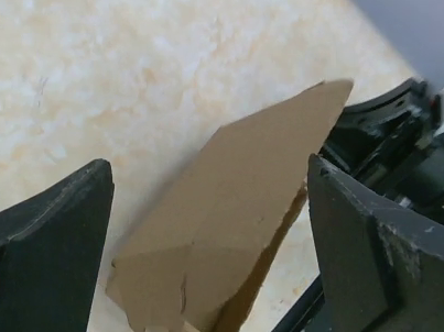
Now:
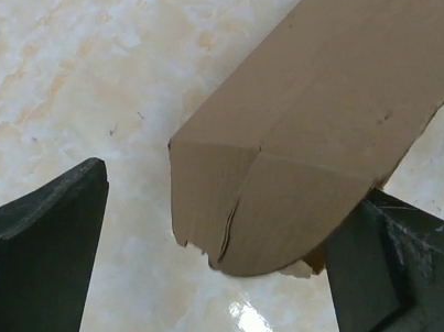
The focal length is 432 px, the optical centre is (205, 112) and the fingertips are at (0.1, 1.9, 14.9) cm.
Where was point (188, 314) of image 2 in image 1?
out of view
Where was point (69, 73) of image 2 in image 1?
[1, 172]
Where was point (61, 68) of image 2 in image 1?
out of view
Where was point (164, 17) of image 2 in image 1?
[88, 138]
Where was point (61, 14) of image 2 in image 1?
out of view
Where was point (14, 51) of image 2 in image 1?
out of view
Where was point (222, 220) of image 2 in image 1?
[176, 292]
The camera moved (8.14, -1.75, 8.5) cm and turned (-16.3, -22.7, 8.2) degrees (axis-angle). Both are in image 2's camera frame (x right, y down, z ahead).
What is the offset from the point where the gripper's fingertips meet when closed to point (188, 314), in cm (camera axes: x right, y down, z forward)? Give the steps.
In image 1: out of view, so can't triangulate
Depth ≈ 27.2 cm
Right of the camera ≈ -1.0 cm
Down from the camera ≈ 12.9 cm
Offset = (right, down, depth) - fingertips = (-1.0, 12.9, 27.2) - (0.1, 1.9, 14.9) = (-1.1, 11.0, 12.3) cm
Is that point where the fingertips would close? no
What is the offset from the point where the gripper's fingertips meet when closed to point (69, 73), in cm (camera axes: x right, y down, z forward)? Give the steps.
In image 1: (1, 172)
Lens distortion: small
With the camera's turn undone = (1, 172) rotated by (16.3, 22.7, -8.2) degrees = (187, 61)
Parallax in x = 187 - 69 = 118 px
Pixels from centre = 187 - 205 = -18 px
Depth = (focal length * move right - pixels from centre * move ahead) / parallax = (432 * 8.14 - (-18) * 8.5) / 118 = (3516.48 - (-153)) / 118 = 3669.48 / 118 = 31.1 cm
Right of the camera = (x - centre x) * depth / focal length = (69 - 205) * 31.1 / 432 = -9.8 cm
Down from the camera = (y - centre y) * depth / focal length = (73 - 112) * 31.1 / 432 = -2.8 cm
Offset = (right, down, depth) - fingertips = (-9.8, -2.8, 31.1) - (0.1, 1.9, 14.9) = (-9.9, -4.7, 16.2) cm
Is that point where the fingertips would close? no
